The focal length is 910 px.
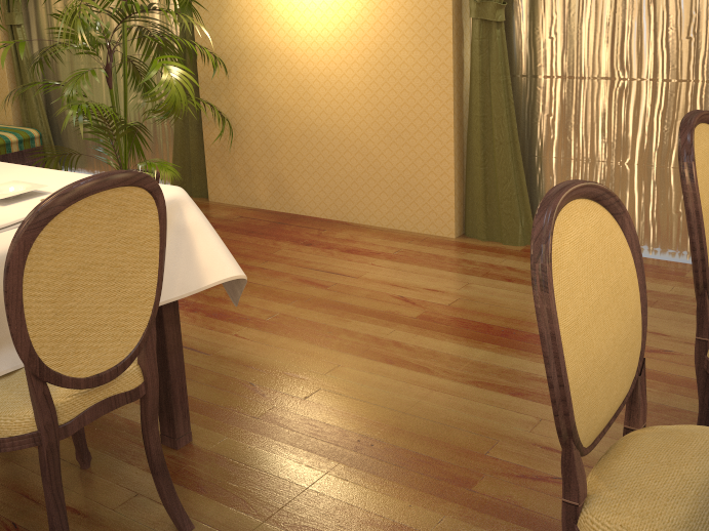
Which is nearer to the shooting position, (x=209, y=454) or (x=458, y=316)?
(x=209, y=454)

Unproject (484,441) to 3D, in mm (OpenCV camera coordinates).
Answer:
(368, 498, 2648)

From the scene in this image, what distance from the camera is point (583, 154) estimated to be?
4.18 meters

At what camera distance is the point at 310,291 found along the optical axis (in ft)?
12.6

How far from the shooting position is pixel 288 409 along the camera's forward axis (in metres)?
2.86

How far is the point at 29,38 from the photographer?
20.4ft

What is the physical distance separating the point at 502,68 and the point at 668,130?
764mm

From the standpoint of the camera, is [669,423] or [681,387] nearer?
[669,423]

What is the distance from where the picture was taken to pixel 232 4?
4.85 m

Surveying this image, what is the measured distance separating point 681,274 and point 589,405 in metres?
2.56

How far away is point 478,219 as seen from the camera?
14.5ft

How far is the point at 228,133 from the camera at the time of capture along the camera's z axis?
16.9 feet

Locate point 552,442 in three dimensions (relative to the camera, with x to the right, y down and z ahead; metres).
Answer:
(0.55, 0.50, 2.63)

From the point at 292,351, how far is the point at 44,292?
1558 mm

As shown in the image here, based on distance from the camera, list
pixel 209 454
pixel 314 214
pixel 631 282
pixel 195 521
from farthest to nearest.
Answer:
pixel 314 214 > pixel 209 454 > pixel 195 521 > pixel 631 282

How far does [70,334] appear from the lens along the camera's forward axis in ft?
6.17

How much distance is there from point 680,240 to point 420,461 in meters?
2.04

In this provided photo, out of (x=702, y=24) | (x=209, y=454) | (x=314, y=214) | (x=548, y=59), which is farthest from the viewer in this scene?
(x=314, y=214)

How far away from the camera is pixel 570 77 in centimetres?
411

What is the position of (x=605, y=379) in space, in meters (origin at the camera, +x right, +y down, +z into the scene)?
(0.42, 0.19, 1.59)

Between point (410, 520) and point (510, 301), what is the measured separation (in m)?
1.52

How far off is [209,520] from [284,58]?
9.83 feet

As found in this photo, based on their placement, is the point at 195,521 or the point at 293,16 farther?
the point at 293,16
